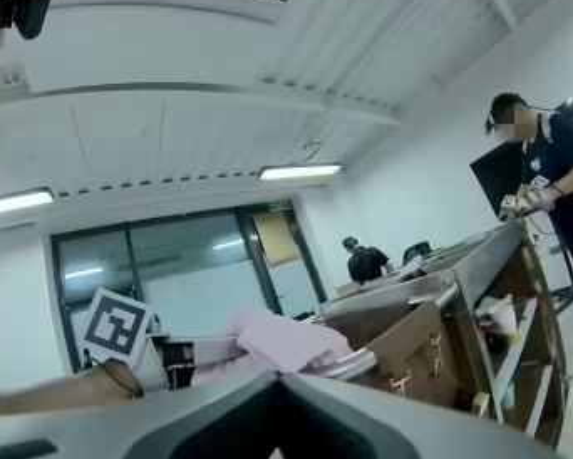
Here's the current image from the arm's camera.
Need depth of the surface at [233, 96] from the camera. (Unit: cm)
194.1
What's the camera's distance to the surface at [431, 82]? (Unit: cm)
285.1
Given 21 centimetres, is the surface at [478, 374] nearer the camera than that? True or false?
False
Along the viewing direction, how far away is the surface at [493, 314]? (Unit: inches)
25.3
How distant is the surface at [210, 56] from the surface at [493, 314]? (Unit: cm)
189.8
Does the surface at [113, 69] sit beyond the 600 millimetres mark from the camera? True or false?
True
